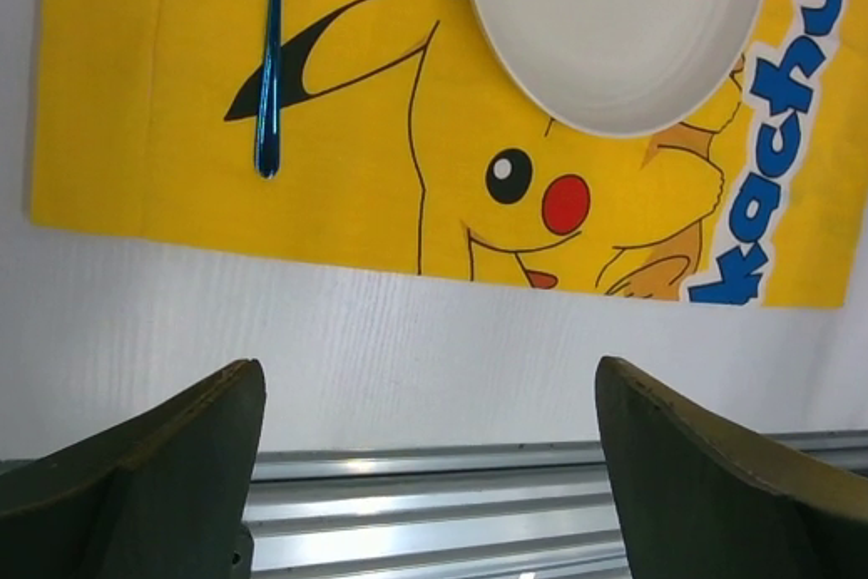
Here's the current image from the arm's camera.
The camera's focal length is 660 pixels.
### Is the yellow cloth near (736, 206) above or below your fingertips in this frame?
above

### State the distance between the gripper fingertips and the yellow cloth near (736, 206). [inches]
14 in

